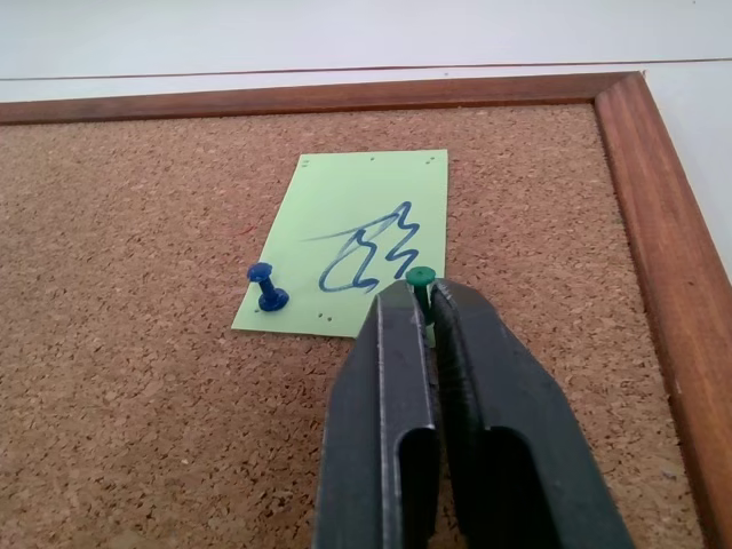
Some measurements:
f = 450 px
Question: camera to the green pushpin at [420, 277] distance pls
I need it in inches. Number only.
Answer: 4.2

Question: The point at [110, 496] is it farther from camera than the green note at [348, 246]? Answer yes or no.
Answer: no

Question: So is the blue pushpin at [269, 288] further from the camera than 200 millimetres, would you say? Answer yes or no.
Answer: no

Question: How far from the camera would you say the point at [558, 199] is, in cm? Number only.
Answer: 13.0

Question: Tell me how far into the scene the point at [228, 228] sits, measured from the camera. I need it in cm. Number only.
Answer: 14.4

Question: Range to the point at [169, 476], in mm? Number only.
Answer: 96

